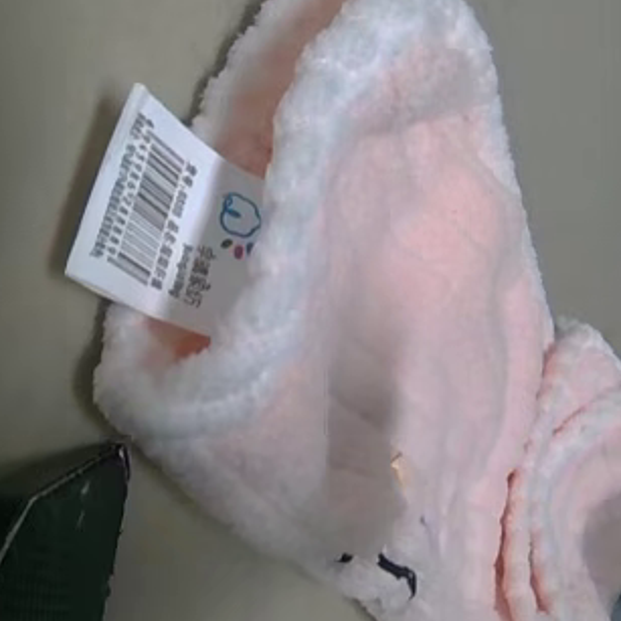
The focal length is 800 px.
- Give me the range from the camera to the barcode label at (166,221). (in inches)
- 3.7 in.
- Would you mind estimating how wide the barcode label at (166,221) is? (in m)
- 0.021 m.
